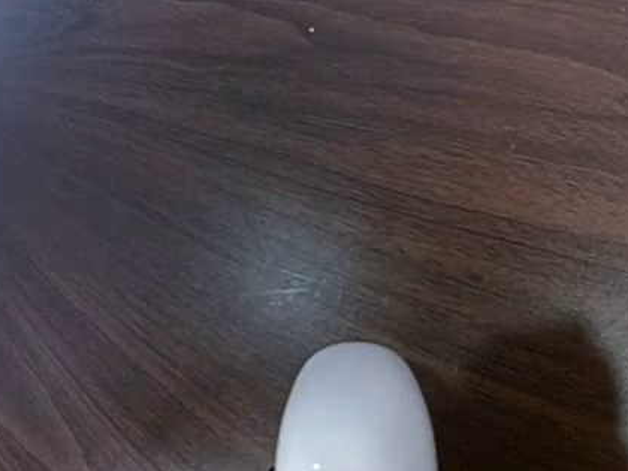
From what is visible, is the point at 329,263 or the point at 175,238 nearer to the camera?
the point at 329,263

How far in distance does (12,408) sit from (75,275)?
72mm

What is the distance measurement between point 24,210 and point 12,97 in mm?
119

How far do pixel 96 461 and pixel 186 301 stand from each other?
0.232ft

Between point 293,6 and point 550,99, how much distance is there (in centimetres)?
11.1

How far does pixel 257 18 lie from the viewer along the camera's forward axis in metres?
0.198

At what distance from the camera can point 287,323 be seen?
14.3 centimetres

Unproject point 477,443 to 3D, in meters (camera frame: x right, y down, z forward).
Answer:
(0.038, 0.049, 0.109)

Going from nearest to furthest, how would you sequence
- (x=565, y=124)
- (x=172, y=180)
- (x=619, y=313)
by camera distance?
(x=619, y=313) < (x=565, y=124) < (x=172, y=180)

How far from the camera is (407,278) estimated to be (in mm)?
131

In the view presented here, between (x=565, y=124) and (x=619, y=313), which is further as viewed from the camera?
(x=565, y=124)

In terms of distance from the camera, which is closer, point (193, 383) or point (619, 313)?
point (619, 313)

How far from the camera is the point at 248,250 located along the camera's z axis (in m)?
0.159

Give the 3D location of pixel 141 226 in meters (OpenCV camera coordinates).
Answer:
(-0.066, -0.003, 0.187)

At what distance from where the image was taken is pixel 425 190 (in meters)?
0.137

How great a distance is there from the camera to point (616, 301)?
103 millimetres

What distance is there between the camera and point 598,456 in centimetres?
9.4

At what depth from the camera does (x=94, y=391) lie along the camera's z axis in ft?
0.563

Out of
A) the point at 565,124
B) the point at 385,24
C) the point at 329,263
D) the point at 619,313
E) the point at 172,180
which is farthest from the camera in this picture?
the point at 172,180

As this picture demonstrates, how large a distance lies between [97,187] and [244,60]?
0.279 ft

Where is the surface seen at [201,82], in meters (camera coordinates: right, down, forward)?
(-0.047, -0.062, 0.200)

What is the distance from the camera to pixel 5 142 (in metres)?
0.283

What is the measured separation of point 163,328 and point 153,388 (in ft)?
0.068
